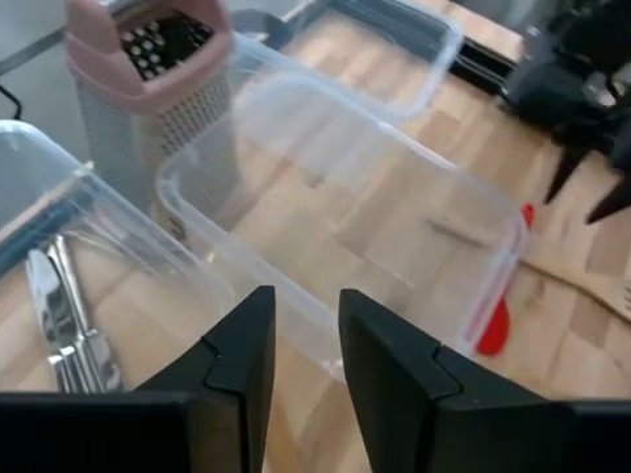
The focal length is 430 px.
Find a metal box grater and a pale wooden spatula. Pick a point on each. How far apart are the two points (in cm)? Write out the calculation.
Metal box grater: pixel (149, 46), depth ≈ 36.3 cm
Pale wooden spatula: pixel (630, 297), depth ≈ 49.4 cm
Gap in the image plane ≈ 57.6 cm
Depth gap = 49.4 - 36.3 = 13.1 cm
Straight-line distance = sqrt(gap in the image plane^2 + depth gap^2) = sqrt(57.6^2 + 13.1^2) = 59.1 cm
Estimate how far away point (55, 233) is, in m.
0.452
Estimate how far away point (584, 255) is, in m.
0.524
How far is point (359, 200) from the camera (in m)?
0.526
